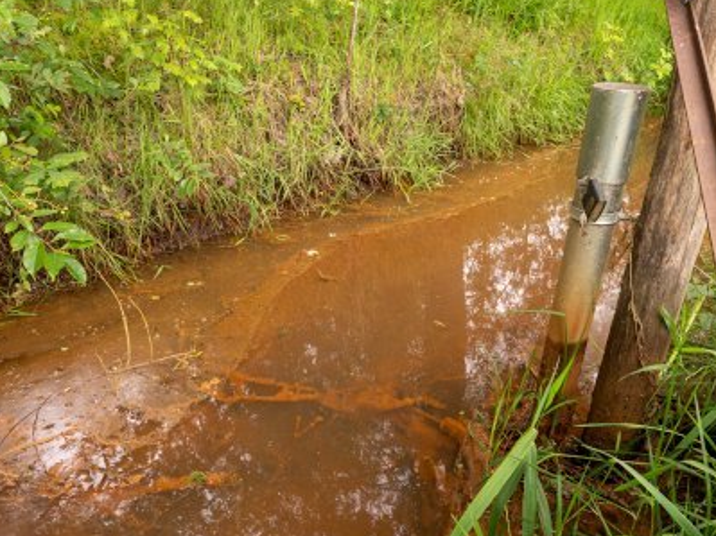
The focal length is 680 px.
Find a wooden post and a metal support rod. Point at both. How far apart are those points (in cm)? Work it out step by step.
Wooden post: at (672, 185), depth ≈ 148.5 cm
Metal support rod: at (591, 223), depth ≈ 163.8 cm
Gap in the image plane ≈ 14.2 cm
Depth gap = 163.8 - 148.5 = 15.3 cm
Distance = sqrt(gap in the image plane^2 + depth gap^2) = sqrt(14.2^2 + 15.3^2) = 20.9 cm
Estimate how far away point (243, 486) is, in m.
1.757
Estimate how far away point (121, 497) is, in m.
1.706
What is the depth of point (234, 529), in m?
1.652
